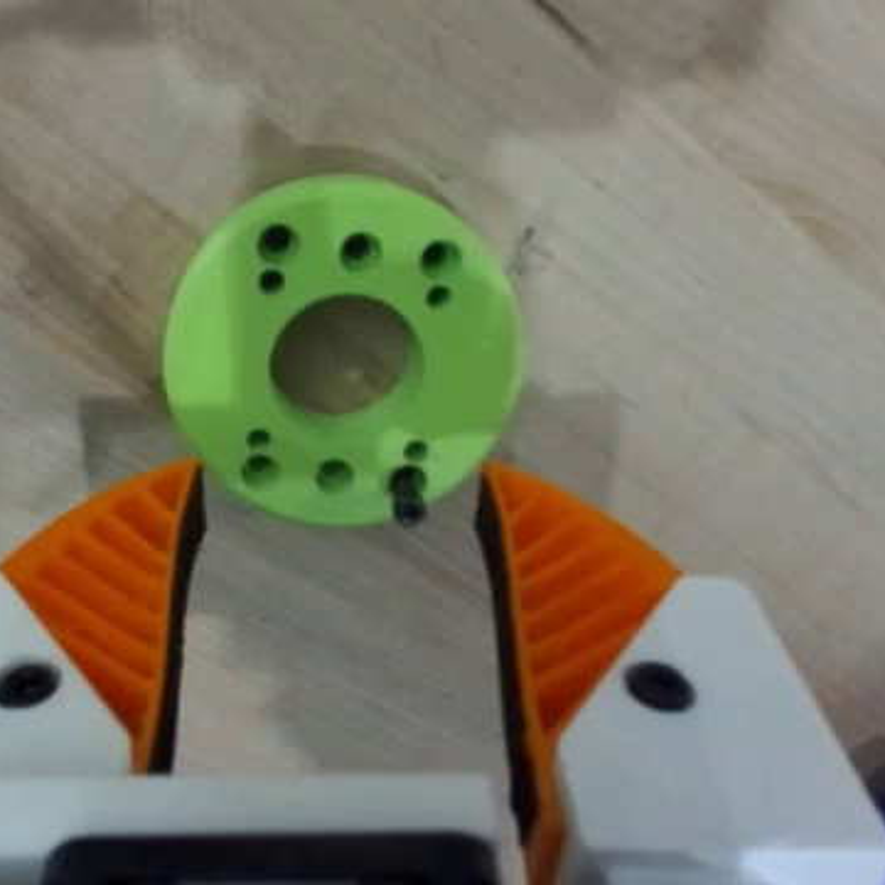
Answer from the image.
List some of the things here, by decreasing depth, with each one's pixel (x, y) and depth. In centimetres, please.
black screw: [406, 485]; 22.8 cm
green round disc: [296, 244]; 20.6 cm

